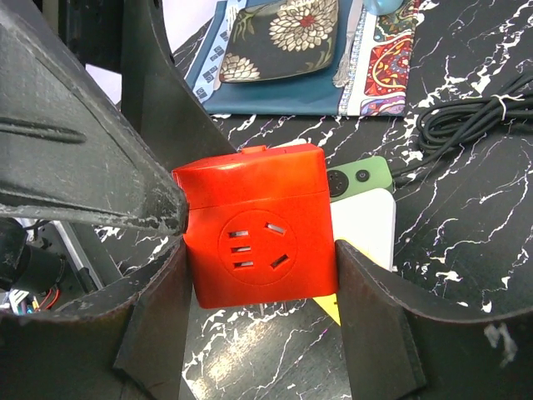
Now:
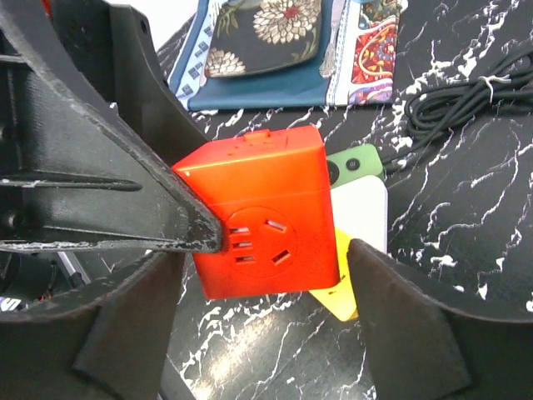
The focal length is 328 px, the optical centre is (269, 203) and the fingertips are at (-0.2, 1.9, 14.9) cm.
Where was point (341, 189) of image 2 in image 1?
[350, 200]
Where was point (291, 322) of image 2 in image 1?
[294, 328]
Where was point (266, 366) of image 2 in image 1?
[268, 371]
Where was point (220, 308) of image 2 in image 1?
[224, 311]
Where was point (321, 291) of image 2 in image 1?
[323, 299]
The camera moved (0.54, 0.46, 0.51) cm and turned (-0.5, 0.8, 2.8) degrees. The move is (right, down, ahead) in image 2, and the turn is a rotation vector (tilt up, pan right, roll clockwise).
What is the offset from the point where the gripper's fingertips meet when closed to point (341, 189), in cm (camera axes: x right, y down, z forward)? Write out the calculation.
Match in image 1: (350, 200)
Lens distortion: small
Without the rotation = (350, 200) rotated by (0.5, -0.8, -2.8) degrees = (345, 193)
Shift in x = 345 - 341 = 4 px, too small to triangulate
Depth by eye ~ 35.2 cm
Right of the camera = (x - centre x) * depth / focal length = (341 - 269) * 35.2 / 328 = 7.7 cm
Down from the camera = (y - centre y) * depth / focal length = (189 - 203) * 35.2 / 328 = -1.5 cm
From the fingertips = (right, down, depth) - fingertips = (7.7, -1.5, 35.2) - (-0.2, 1.9, 14.9) = (7.9, -3.4, 20.3) cm
Between the fingers? no
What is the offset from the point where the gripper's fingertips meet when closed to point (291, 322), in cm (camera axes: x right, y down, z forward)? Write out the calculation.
Match in image 1: (294, 328)
Lens distortion: small
Without the rotation = (294, 328) rotated by (0.5, -0.8, -2.8) degrees = (295, 323)
Shift in x = 295 - 291 = 4 px, too small to triangulate
Depth by eye ~ 35.8 cm
Right of the camera = (x - centre x) * depth / focal length = (291 - 269) * 35.8 / 328 = 2.4 cm
Down from the camera = (y - centre y) * depth / focal length = (322 - 203) * 35.8 / 328 = 13.0 cm
From the fingertips = (right, down, depth) - fingertips = (2.4, 13.0, 35.8) - (-0.2, 1.9, 14.9) = (2.6, 11.1, 20.9) cm
Between the fingers? no
